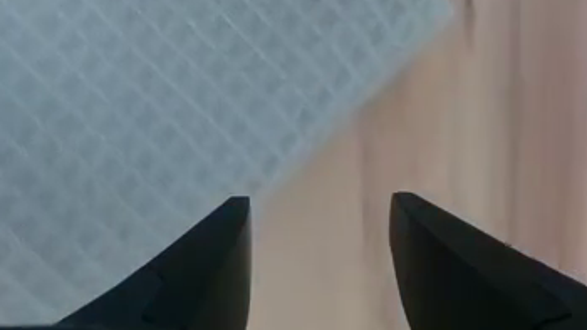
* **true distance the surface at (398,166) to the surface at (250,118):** 5.1 centimetres
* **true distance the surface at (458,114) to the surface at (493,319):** 11.9 centimetres
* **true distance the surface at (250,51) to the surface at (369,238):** 7.3 centimetres
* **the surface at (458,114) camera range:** 17.9 centimetres
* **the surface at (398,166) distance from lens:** 17.8 centimetres
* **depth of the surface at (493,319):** 6.9 centimetres
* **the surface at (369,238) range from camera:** 18.2 centimetres
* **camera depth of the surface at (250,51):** 15.7 centimetres
